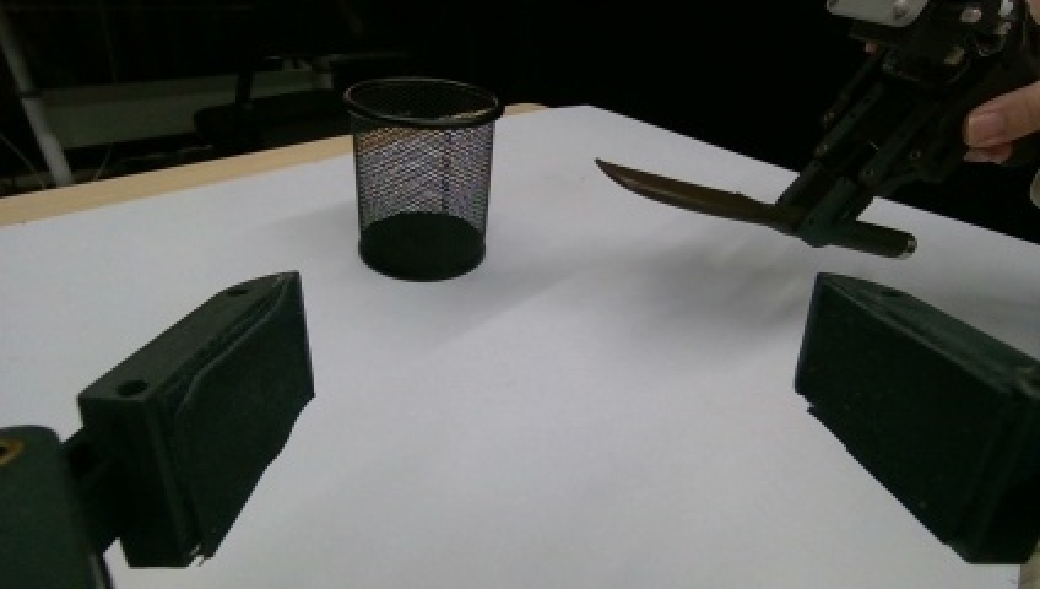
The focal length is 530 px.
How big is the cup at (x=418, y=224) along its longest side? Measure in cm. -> Approx. 12.8 cm
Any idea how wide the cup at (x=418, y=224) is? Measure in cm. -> Approx. 7.5 cm
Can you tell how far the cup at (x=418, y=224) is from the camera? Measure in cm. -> Approx. 30.4 cm
